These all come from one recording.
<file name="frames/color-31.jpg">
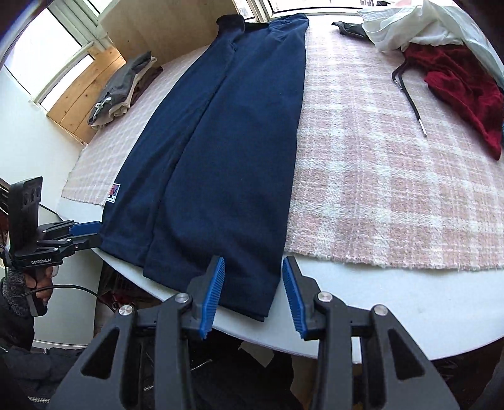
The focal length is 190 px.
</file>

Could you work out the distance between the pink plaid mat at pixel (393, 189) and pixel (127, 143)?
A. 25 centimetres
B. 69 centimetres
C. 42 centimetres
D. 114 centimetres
C.
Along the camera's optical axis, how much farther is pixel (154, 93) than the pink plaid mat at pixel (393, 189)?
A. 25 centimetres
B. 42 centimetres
A.
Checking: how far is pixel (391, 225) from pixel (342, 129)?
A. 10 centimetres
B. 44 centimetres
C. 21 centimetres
A.
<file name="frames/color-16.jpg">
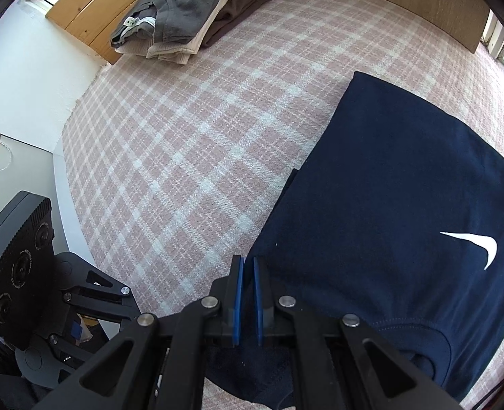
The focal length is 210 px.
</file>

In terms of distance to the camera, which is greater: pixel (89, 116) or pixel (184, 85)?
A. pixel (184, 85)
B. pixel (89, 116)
B.
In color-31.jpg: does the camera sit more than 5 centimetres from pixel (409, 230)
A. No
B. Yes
B.
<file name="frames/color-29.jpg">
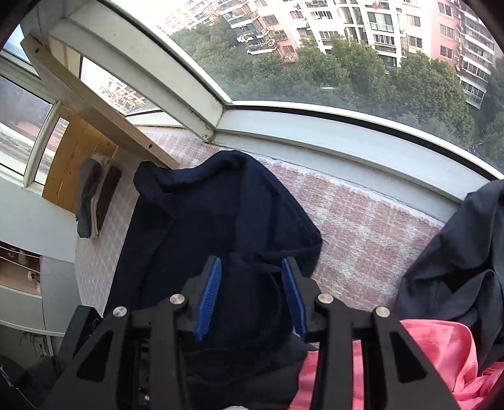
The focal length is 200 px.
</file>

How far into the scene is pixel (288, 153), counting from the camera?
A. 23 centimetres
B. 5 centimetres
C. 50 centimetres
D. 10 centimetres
A.
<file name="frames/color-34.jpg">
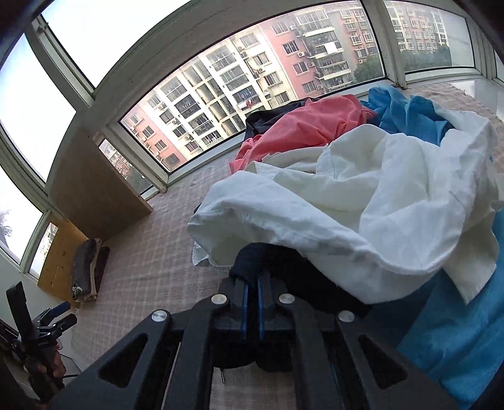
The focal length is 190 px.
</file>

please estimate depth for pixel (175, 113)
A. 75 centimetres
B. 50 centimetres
B.
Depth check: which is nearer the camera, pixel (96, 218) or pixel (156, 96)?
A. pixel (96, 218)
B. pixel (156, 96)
B.
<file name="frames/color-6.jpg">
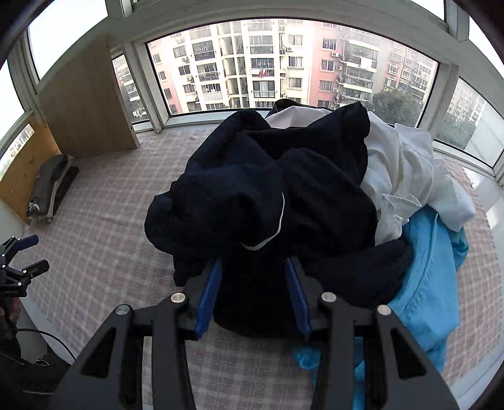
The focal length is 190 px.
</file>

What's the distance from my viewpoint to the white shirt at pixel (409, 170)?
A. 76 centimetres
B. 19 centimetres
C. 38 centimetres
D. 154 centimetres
B.
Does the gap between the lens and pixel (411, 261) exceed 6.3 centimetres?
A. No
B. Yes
B.
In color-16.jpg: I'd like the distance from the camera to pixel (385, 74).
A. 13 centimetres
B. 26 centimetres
A.
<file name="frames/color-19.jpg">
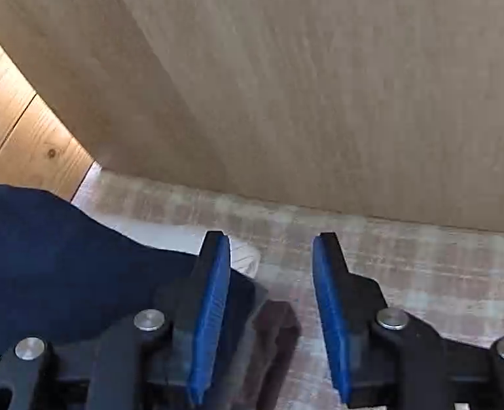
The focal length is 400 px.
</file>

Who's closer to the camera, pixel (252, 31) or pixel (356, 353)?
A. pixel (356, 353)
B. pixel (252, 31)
A.
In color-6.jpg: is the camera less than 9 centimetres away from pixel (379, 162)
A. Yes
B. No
B.
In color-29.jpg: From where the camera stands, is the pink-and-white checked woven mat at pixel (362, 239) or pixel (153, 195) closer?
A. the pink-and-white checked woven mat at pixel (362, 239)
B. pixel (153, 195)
A.
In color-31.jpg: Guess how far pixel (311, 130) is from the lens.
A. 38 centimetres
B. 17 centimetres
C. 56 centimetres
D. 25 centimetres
B.
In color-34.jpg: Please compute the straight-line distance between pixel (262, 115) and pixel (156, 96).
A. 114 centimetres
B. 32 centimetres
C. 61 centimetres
B.
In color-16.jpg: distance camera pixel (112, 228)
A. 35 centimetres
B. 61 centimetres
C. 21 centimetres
C.
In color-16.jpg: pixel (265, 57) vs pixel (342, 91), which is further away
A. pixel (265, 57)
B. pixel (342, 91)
A.
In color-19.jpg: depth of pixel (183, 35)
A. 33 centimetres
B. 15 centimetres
B.
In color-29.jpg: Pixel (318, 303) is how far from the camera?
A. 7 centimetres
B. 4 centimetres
A.
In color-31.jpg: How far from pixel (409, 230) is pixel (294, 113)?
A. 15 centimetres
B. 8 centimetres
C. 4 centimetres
A.
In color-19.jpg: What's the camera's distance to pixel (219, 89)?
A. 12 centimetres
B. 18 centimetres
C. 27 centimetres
B.
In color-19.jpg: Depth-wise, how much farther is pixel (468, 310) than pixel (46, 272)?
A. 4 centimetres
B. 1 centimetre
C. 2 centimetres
A.
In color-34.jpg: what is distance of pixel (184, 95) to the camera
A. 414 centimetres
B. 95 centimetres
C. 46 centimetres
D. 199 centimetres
C.
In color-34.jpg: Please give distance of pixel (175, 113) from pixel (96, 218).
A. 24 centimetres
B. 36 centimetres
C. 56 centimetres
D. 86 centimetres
C.
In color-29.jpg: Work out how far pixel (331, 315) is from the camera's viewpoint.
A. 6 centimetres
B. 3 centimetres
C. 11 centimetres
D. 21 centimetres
A.
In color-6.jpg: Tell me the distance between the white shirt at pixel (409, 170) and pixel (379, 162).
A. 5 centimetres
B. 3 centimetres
A.
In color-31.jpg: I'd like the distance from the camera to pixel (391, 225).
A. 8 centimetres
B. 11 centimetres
B.
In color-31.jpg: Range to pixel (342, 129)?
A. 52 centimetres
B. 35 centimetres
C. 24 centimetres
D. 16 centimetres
D.
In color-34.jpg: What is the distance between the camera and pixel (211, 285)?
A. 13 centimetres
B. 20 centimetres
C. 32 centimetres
C.
